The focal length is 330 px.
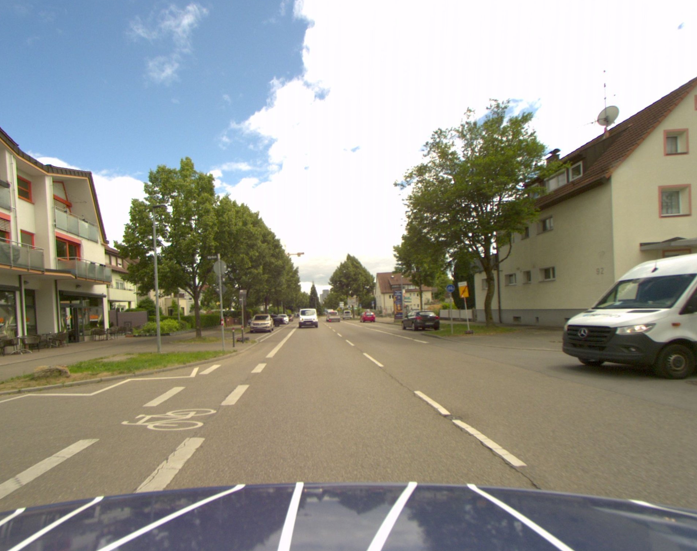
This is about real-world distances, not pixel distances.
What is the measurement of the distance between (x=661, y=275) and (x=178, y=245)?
1830 cm

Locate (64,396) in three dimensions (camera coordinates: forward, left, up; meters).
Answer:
(6.36, 6.35, -2.67)

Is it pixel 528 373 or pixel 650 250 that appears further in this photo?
pixel 650 250

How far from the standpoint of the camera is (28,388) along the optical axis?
6510mm

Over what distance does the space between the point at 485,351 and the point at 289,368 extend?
7682mm

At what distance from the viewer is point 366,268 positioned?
66.8 meters

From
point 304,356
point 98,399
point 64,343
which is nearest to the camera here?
point 98,399

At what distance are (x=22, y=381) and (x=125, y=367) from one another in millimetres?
2497

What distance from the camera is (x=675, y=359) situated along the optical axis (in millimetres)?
7344

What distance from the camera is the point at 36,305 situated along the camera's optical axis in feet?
51.4

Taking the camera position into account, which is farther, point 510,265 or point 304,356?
point 510,265

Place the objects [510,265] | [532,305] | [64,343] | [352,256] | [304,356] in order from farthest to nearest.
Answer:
[352,256] > [510,265] > [532,305] > [64,343] > [304,356]

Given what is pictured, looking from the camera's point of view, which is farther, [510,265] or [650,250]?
[510,265]

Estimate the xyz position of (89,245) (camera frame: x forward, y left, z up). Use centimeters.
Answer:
(1999, 1698, 203)

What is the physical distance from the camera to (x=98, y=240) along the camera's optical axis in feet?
68.1

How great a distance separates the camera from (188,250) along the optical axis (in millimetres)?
17022

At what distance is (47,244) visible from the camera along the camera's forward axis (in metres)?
16.2

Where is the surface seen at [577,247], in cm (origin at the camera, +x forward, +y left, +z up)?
(1935, -1142, 127)

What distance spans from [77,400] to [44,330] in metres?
14.4

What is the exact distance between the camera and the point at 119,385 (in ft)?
24.3

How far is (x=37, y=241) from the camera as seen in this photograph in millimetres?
16060

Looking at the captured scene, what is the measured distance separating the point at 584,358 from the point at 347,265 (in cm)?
5809

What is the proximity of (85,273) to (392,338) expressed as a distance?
18.0 m
